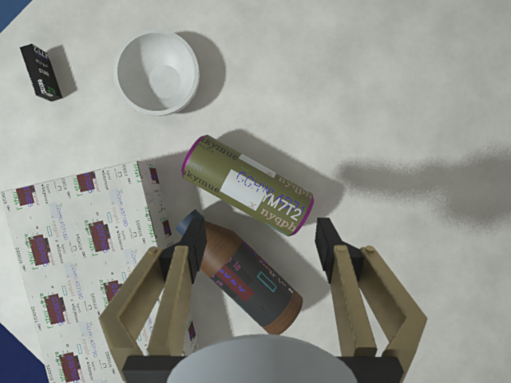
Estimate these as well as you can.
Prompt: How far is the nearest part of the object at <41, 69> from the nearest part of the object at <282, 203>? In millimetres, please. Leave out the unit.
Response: 167

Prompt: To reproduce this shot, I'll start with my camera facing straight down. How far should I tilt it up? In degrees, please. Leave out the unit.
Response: 2

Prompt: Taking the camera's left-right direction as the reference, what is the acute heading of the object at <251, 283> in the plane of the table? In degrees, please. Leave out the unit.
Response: 44

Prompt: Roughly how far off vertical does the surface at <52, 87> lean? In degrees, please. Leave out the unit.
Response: 0

